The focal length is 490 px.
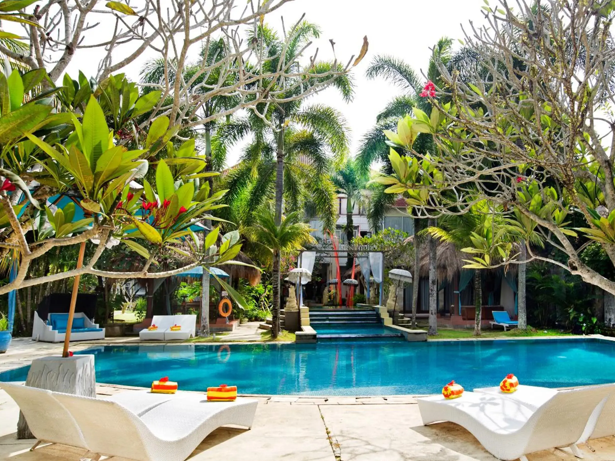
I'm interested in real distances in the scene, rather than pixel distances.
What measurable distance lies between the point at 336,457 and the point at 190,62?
1396 centimetres

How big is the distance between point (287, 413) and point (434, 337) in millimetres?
10303

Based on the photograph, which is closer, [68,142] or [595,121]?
[68,142]

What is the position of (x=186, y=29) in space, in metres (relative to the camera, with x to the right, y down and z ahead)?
(-0.71, -1.18, 2.92)

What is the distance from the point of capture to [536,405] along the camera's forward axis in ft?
15.1

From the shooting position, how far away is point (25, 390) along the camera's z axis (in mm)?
3786

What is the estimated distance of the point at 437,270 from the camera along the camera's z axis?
804 inches

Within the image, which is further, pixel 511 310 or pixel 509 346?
pixel 511 310

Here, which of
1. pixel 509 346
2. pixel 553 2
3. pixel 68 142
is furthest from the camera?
pixel 509 346

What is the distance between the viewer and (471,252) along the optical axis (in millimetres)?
4572

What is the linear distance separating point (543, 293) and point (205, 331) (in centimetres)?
1226

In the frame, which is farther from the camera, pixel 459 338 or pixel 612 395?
pixel 459 338

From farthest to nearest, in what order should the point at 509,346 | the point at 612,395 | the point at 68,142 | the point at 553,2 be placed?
the point at 509,346 > the point at 612,395 > the point at 553,2 > the point at 68,142

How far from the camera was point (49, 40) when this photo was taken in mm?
3851

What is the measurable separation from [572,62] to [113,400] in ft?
13.8

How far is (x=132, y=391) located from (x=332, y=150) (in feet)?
40.1

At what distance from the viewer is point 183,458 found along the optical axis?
12.9 feet

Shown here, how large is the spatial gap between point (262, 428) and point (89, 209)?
11.4 ft

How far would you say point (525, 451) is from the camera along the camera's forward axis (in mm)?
3758

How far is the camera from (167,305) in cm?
1778

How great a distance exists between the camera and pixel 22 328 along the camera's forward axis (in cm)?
1513

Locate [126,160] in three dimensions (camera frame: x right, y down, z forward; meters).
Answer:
(-0.84, -0.33, 2.32)

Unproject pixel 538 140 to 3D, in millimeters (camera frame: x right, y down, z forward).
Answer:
(2277, -883, 4750)
